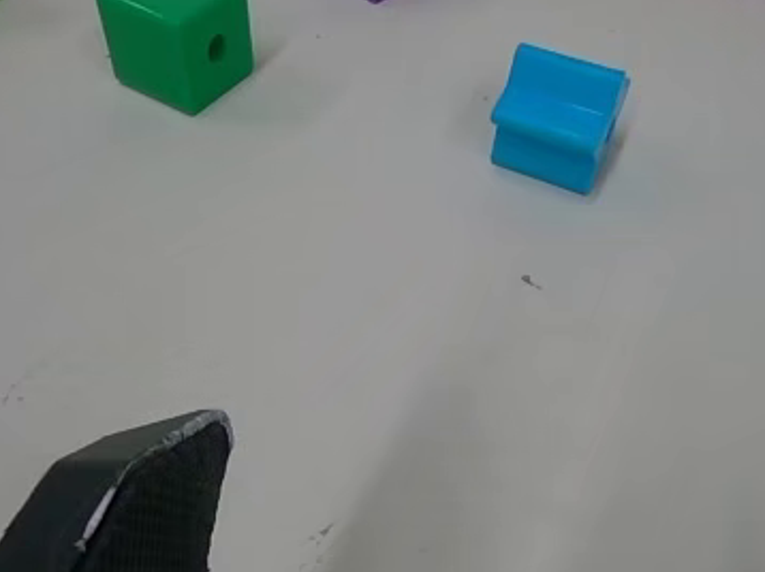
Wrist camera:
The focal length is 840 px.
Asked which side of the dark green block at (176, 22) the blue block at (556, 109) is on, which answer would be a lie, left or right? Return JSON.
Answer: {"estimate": "left"}
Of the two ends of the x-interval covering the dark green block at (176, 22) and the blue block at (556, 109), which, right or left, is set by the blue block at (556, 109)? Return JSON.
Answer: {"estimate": "right"}
